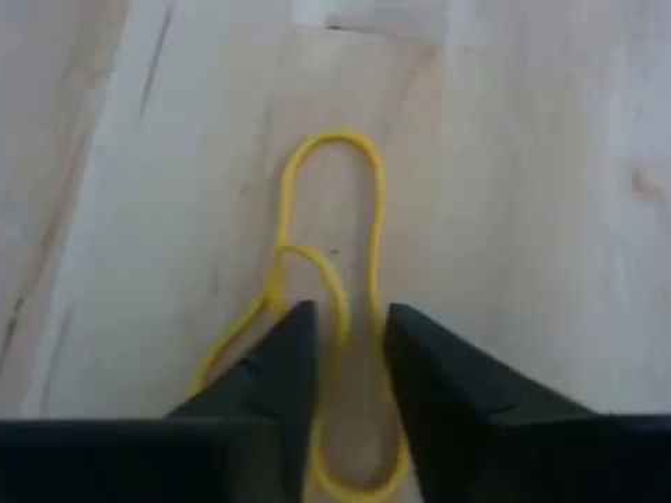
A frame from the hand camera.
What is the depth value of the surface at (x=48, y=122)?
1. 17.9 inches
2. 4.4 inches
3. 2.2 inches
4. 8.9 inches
2

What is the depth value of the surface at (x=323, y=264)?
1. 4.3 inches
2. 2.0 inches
1

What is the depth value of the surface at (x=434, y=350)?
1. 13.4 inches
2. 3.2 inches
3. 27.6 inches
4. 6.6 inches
2

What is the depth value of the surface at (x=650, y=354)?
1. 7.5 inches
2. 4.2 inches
2

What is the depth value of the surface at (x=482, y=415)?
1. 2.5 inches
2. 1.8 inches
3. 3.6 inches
1

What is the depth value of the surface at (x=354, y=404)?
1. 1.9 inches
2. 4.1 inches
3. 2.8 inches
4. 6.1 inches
2

